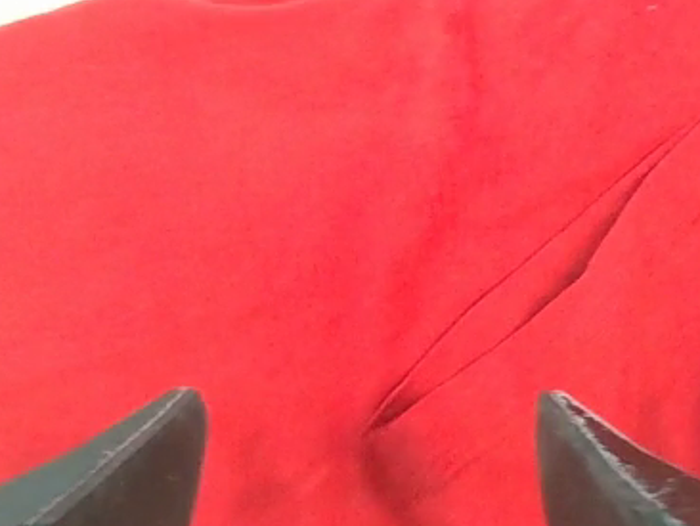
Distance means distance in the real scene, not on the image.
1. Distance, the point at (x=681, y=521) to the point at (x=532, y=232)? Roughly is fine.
175 mm
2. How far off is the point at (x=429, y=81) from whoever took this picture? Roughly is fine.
253 mm
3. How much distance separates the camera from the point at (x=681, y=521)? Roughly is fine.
80 mm
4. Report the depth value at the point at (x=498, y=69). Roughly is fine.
256 mm
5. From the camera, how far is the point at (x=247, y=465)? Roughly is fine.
232 mm
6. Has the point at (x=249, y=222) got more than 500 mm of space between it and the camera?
no
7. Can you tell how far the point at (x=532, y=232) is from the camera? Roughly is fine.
249 mm
